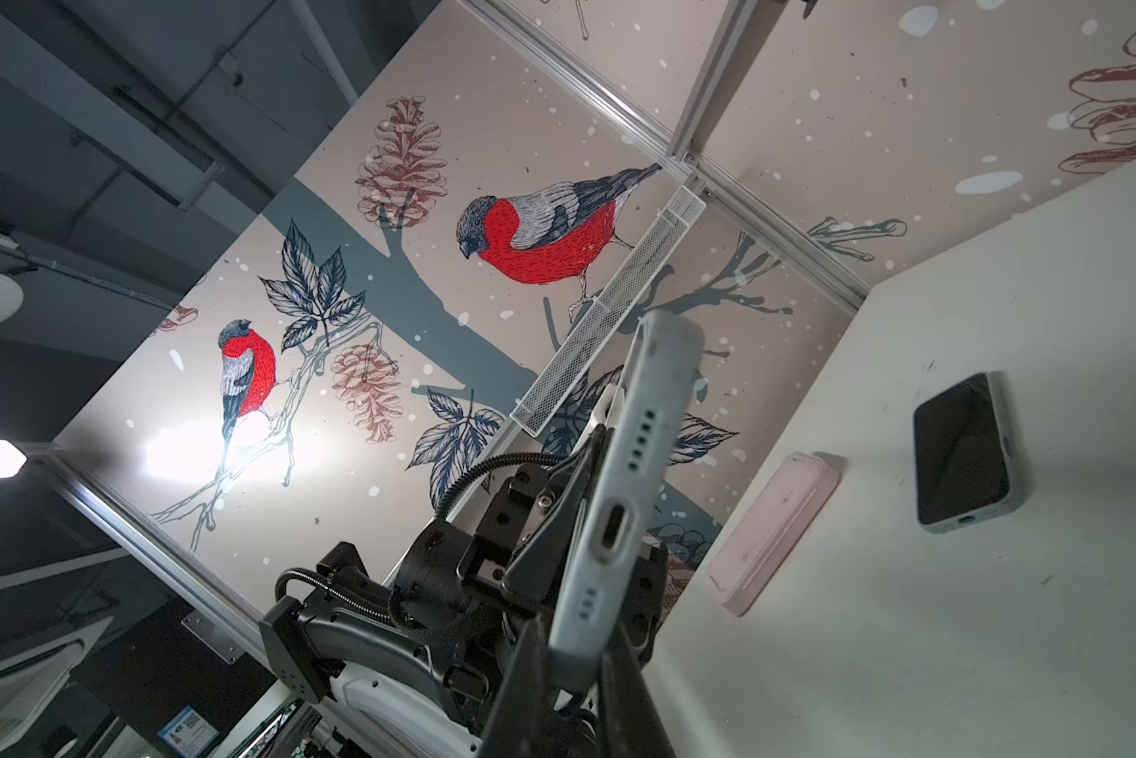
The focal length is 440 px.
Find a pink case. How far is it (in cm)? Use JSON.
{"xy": [783, 511], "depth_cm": 52.6}
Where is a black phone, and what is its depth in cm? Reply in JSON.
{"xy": [963, 442], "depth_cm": 38.5}
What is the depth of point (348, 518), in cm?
74.0
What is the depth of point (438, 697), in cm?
32.1
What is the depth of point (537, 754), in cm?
6.6
